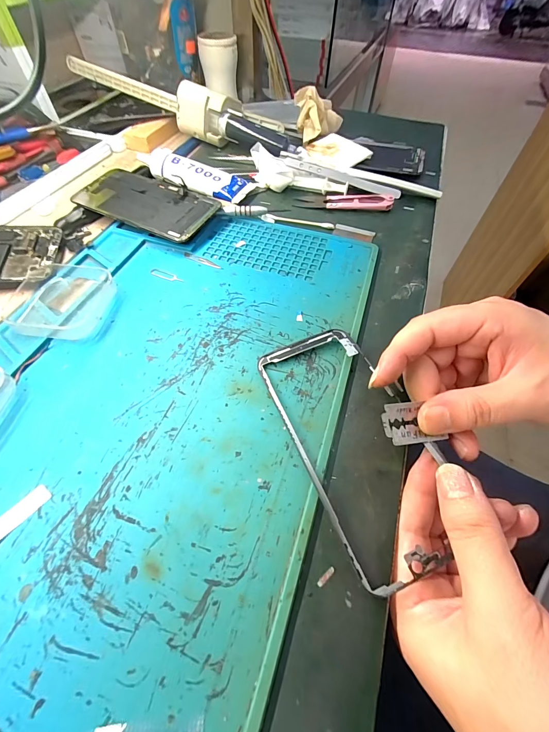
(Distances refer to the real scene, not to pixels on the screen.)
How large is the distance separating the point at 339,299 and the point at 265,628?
210mm

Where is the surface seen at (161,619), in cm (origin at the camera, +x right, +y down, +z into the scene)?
(-5.0, 11.0, 14.0)

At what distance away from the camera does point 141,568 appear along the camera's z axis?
15.1cm

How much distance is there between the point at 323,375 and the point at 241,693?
156 millimetres

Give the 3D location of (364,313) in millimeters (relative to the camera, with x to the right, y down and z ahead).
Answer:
(71, -42, 246)

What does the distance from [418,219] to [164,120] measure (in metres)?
0.354

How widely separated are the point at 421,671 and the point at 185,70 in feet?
2.163

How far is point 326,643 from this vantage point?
14.0cm

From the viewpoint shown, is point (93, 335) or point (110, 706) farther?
point (93, 335)

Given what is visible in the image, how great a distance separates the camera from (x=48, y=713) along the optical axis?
0.124 meters

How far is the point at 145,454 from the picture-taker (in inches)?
7.10

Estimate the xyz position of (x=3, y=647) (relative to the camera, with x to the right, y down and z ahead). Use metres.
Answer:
(-0.113, 0.117, 0.134)

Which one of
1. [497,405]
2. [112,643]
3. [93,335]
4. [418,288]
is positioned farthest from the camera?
[418,288]

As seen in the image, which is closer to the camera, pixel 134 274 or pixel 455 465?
pixel 455 465

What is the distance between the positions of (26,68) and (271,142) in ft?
0.979

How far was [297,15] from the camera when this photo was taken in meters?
0.863

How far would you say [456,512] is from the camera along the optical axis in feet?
0.487

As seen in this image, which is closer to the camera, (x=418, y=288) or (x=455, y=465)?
(x=455, y=465)

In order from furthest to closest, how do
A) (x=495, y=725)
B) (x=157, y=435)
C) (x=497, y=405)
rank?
1. (x=157, y=435)
2. (x=497, y=405)
3. (x=495, y=725)

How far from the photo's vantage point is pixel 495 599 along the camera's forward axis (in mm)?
121

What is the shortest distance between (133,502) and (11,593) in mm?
59

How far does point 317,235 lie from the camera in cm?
29.7

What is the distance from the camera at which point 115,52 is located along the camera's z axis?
0.469 metres
